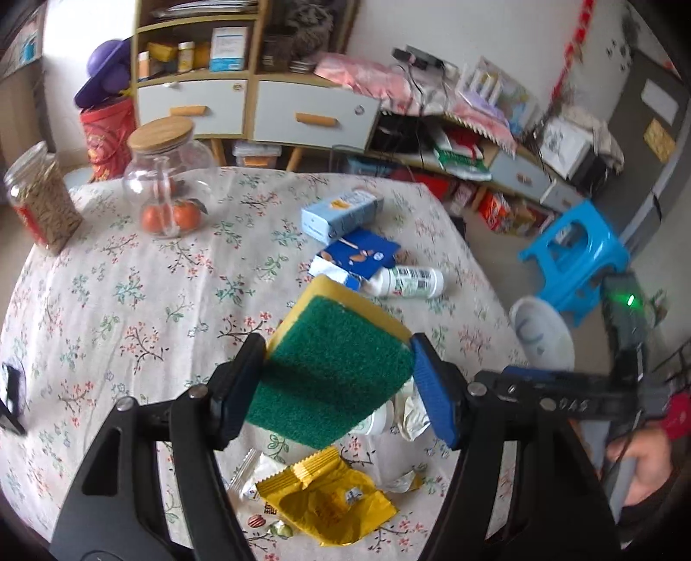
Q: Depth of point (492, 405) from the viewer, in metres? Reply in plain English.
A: Point (492, 405) appears at a camera distance of 0.062 m.
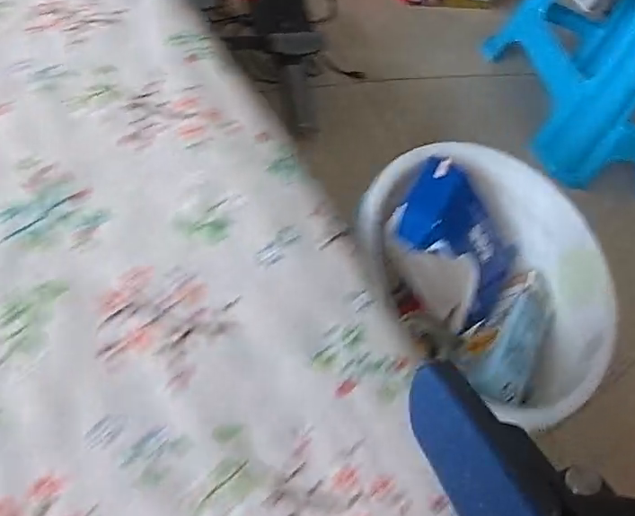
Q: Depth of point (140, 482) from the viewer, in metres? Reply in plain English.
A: Point (140, 482) appears at a camera distance of 0.181 m.
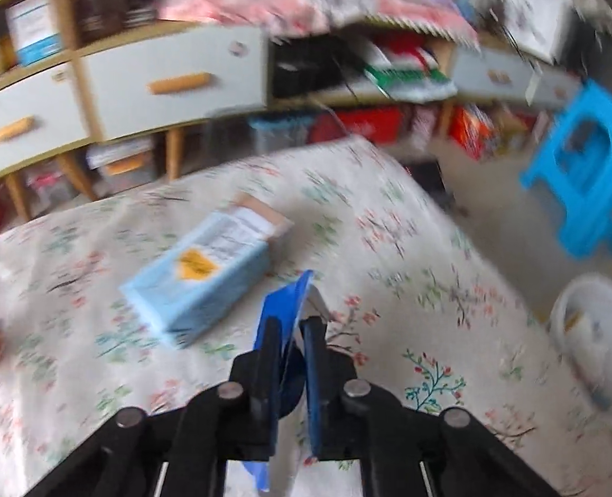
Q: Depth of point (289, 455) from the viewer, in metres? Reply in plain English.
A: Point (289, 455) appears at a camera distance of 0.164 m.
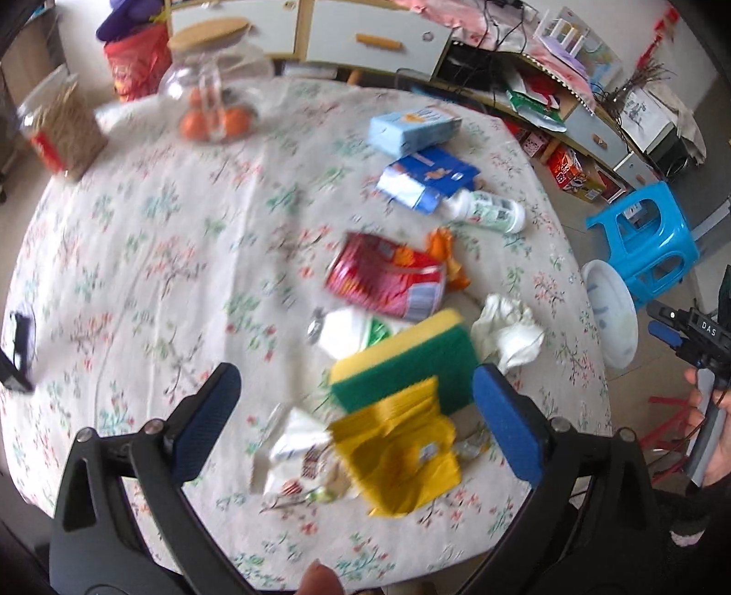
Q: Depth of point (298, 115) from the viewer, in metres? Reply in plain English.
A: Point (298, 115) appears at a camera distance of 0.281 m.
